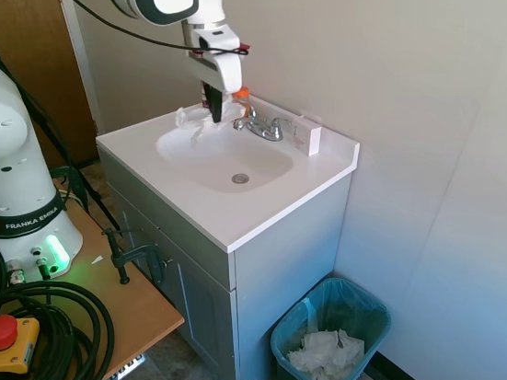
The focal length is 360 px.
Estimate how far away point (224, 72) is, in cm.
68.7
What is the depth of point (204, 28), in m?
0.69
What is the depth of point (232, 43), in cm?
68.2
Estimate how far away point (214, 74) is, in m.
0.72
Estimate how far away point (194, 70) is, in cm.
80.0
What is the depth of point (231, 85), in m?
0.71
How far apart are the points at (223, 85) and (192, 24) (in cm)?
12.4
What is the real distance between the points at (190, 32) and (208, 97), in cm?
14.9
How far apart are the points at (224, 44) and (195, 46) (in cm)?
6.8
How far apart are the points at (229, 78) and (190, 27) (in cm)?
12.2
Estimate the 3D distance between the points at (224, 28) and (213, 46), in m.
0.07
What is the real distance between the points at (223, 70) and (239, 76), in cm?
3.8
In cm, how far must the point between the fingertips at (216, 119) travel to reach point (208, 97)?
5.6
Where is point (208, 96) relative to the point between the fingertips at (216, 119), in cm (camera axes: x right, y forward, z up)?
-1.3, -3.3, 4.6
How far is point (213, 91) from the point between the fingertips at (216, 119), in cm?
7.7
